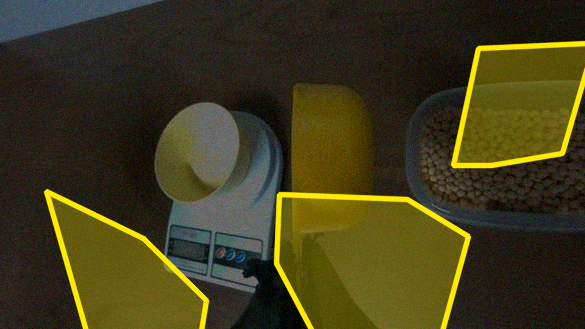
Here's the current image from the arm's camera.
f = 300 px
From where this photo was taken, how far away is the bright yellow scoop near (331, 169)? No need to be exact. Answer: 9 cm
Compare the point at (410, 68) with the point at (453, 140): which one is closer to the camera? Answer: the point at (453, 140)
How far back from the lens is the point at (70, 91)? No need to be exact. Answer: 61 cm
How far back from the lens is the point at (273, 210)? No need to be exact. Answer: 35 cm
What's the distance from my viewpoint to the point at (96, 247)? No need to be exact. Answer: 47 cm
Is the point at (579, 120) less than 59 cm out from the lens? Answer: yes
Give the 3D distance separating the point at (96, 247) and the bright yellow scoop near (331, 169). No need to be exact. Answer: 51 cm
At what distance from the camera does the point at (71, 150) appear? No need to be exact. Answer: 56 cm
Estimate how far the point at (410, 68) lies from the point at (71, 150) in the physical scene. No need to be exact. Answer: 60 cm
